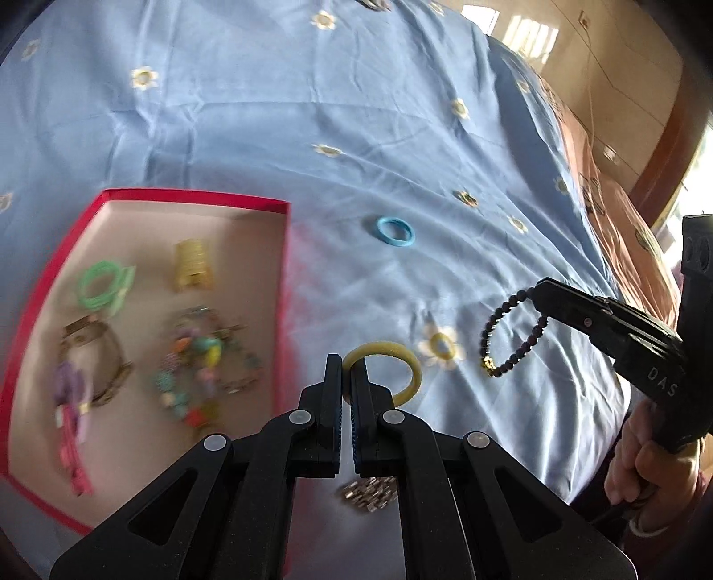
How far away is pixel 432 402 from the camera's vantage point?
7.12 inches

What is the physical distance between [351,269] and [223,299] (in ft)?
0.369

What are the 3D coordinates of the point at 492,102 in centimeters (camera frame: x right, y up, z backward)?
(36.7, 47.3, -48.4)

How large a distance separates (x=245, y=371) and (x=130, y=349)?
8.8 centimetres

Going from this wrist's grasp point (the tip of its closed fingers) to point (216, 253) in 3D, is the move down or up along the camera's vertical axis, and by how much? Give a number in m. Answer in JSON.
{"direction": "up", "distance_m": 0.070}

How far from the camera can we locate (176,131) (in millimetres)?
299

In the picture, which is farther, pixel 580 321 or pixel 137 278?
pixel 137 278

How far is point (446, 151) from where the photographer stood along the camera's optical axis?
0.447 metres

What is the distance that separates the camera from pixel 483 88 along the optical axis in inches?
18.16

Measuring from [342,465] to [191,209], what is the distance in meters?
0.256

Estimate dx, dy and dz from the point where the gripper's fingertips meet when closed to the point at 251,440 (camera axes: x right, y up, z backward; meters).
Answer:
(-0.028, -0.010, 0.058)

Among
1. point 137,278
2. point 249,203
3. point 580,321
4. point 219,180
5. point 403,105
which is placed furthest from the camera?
point 403,105

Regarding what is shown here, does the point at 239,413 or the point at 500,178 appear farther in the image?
the point at 500,178

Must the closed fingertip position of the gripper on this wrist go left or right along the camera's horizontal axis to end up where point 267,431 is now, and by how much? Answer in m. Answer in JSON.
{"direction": "left", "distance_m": 0.022}

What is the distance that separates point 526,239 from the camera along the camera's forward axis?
36.6cm

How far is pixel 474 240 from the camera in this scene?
30.4 cm

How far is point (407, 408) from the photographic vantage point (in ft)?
0.572

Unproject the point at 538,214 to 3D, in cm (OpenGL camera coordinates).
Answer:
(43.6, 17.9, -48.7)

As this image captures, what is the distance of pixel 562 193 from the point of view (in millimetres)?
474

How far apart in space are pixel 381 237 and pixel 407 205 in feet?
0.231

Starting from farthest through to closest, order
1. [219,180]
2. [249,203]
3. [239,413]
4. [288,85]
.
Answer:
[288,85], [219,180], [249,203], [239,413]

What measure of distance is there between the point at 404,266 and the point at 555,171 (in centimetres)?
57.3

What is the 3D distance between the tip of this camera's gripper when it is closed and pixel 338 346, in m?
0.064

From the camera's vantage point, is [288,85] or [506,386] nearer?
[506,386]

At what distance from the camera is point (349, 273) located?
24.0 cm

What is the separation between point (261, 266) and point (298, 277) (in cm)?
3.3

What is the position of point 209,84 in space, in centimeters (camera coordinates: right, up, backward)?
(-20.9, 32.5, -29.5)
